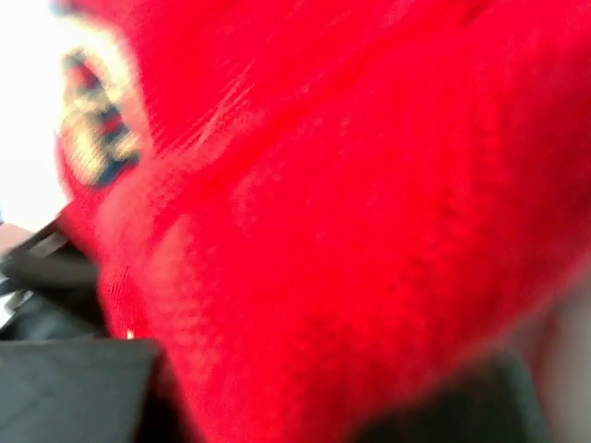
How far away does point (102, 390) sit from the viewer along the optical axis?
0.03 metres

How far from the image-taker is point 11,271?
16.6 centimetres

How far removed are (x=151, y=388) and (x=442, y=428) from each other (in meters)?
0.02

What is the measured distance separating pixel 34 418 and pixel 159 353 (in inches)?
0.41

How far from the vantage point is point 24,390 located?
3.1 cm

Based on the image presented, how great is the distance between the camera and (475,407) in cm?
3.0

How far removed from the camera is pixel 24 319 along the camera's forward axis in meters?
0.22

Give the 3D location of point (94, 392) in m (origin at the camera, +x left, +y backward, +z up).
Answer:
(0.017, -0.031, -0.014)

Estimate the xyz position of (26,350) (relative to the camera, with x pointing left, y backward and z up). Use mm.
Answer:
(25, -34, -12)

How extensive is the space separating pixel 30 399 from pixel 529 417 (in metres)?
0.04

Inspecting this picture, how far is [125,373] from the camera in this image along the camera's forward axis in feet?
0.10

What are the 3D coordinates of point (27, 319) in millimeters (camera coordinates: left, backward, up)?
(167, -224, -59)

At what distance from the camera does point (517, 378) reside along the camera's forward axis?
32 mm

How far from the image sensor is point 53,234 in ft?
0.72

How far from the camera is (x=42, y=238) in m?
0.21
